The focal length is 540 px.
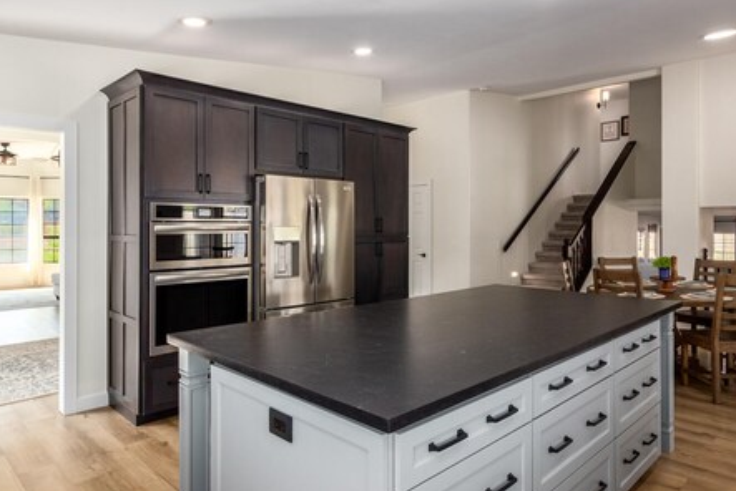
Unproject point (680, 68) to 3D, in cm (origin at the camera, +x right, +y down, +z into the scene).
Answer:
(334, -189, 555)

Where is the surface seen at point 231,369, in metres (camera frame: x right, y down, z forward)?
(-0.44, 0.40, 1.82)

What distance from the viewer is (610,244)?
26.8 feet

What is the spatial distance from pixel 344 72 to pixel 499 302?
11.1 feet

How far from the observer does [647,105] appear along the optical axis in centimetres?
806

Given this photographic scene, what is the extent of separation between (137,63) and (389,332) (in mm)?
3470

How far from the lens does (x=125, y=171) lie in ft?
13.0

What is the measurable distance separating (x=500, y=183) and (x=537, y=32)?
9.97 ft

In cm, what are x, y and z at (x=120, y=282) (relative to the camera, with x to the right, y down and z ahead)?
(-179, 27, 406)

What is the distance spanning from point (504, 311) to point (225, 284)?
236cm

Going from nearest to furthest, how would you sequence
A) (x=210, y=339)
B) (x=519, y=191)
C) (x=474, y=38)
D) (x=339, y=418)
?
(x=339, y=418), (x=210, y=339), (x=474, y=38), (x=519, y=191)

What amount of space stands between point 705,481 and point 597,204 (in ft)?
17.0

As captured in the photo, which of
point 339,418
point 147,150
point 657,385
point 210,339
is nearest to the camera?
point 339,418

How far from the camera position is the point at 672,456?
298 cm

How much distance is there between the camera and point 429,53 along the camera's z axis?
487 centimetres

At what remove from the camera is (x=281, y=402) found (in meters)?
1.63

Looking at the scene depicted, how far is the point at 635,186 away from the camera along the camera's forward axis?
27.2 feet

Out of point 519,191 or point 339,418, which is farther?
point 519,191

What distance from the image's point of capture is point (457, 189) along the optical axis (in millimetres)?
6925

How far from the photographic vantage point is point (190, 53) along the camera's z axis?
4591 mm

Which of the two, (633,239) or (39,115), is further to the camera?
(633,239)

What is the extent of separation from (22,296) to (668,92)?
11.0 m

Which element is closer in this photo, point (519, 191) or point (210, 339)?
point (210, 339)
